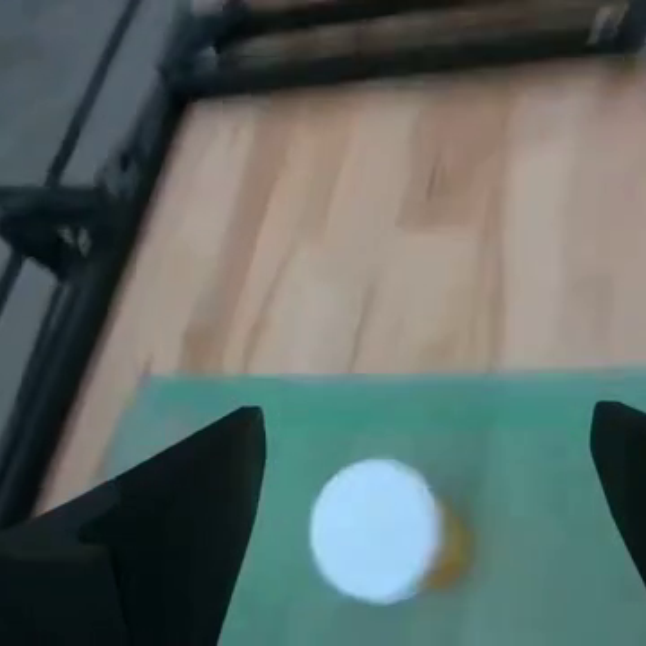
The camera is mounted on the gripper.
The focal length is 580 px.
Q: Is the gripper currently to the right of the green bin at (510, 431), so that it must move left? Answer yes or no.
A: no
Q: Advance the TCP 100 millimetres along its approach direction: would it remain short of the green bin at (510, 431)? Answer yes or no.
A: yes
